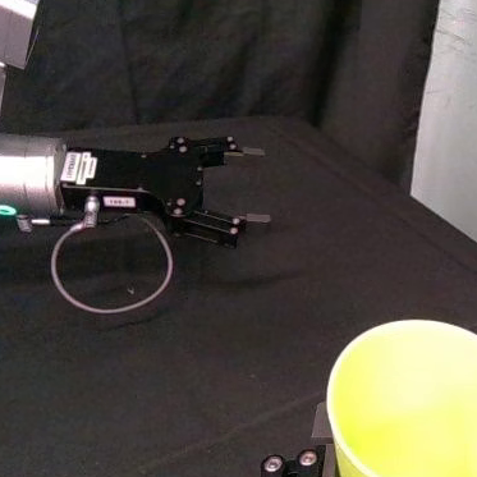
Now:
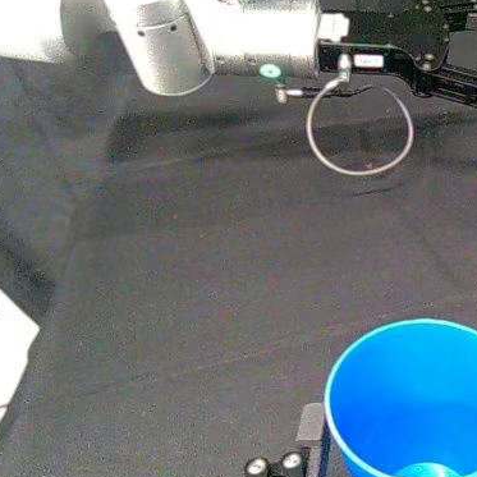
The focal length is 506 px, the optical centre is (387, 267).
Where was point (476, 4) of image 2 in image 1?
[232, 143]
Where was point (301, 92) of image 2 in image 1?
[48, 221]
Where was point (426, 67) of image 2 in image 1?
[177, 212]
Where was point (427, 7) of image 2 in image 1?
[183, 146]
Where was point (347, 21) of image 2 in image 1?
[94, 160]
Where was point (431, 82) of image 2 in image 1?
[184, 225]
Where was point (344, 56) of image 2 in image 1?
[91, 198]
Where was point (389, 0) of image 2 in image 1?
[169, 93]
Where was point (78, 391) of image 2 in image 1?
out of view
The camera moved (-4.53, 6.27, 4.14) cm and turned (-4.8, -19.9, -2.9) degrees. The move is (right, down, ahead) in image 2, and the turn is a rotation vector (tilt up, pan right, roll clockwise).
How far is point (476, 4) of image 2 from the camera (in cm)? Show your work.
Same point in image 1: (232, 143)
Lens distortion: small
Without the rotation = (232, 143) rotated by (4.8, 19.9, 2.9) degrees = (418, 100)
Disparity in y = 100 - 4 = 96 px
Pixels from centre = 100 - 267 = -167 px
Depth = (focal length * move down - pixels from centre * move ahead) / disparity = (506 * 6.27 - (-167) * 4.14) / 96 = (3172.62 - (-691.38)) / 96 = 3864 / 96 = 40.2 cm
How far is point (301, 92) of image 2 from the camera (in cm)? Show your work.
Same point in image 1: (48, 221)
Lens distortion: small
Without the rotation = (48, 221) rotated by (4.8, 19.9, 2.9) degrees = (263, 176)
Disparity in y = 176 - 92 = 84 px
Pixels from centre = 176 - 267 = -91 px
Depth = (focal length * move down - pixels from centre * move ahead) / disparity = (506 * 6.27 - (-91) * 4.14) / 84 = (3172.62 - (-376.74)) / 84 = 3549.36 / 84 = 42.3 cm
